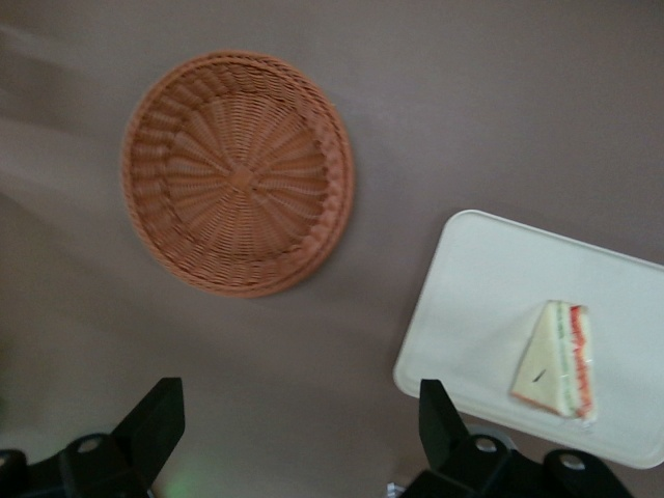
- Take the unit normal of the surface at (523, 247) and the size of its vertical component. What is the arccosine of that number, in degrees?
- 0 deg
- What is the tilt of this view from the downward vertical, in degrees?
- 11 deg
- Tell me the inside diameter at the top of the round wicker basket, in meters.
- 0.274 meters
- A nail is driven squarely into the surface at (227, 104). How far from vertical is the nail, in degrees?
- 4 deg
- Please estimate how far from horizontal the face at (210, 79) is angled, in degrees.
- 60 deg
